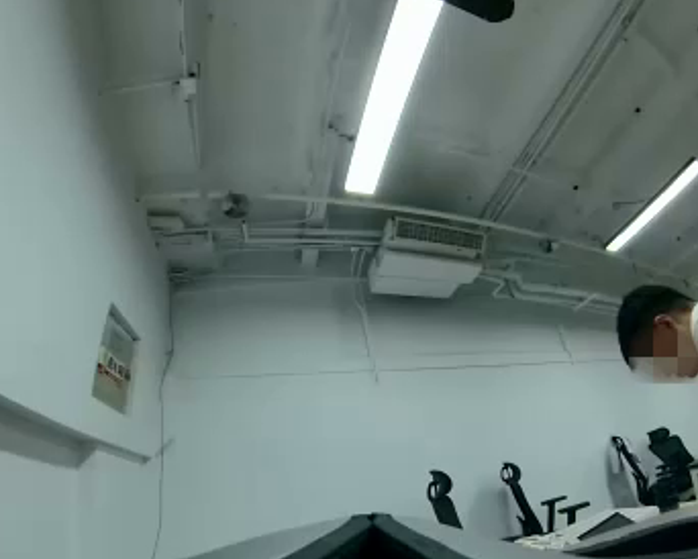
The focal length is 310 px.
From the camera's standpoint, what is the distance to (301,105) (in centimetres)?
187.2

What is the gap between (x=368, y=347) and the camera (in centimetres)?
257.8

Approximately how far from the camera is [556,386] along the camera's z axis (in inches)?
108.18

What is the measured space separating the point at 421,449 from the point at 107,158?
2.77 metres

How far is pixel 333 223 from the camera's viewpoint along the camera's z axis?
2.63 meters

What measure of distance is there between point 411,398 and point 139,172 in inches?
100.20

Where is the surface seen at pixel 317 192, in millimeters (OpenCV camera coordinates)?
(-220, -614, 2239)

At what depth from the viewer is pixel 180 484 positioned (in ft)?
5.30

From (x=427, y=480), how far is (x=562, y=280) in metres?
2.69

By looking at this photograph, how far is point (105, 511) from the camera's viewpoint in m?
1.03

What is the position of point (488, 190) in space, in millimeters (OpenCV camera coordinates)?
(1200, -824, 2653)

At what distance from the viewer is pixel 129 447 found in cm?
138.0

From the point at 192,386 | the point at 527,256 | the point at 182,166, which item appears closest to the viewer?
the point at 182,166

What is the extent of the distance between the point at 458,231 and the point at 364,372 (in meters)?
1.36

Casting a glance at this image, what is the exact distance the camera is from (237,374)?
86.83 inches

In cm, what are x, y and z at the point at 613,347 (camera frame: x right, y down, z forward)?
(361.3, 70.5, 337.1)

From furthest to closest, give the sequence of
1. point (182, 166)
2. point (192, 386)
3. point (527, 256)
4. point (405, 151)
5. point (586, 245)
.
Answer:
point (527, 256) > point (586, 245) > point (405, 151) > point (192, 386) > point (182, 166)

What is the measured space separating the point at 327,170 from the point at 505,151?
1.42 m

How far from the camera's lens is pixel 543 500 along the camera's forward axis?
194.6 cm

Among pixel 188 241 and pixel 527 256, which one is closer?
pixel 188 241

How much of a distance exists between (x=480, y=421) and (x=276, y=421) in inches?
68.22

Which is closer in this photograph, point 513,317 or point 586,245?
point 586,245

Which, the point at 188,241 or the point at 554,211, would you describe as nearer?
the point at 188,241
